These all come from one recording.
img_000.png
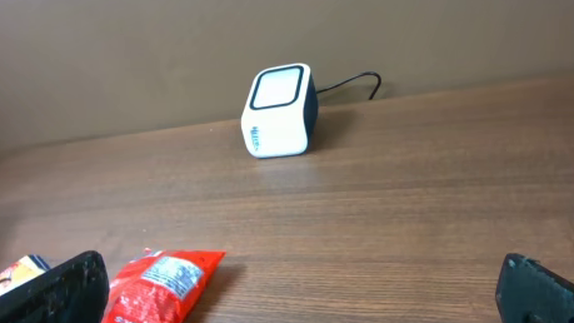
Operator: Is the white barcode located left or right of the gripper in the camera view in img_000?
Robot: left
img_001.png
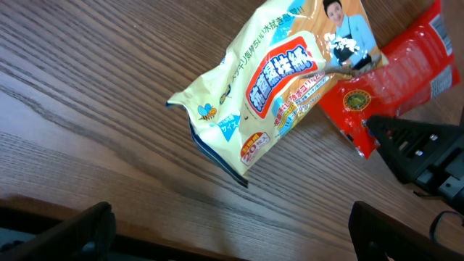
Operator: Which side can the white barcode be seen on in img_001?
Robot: right
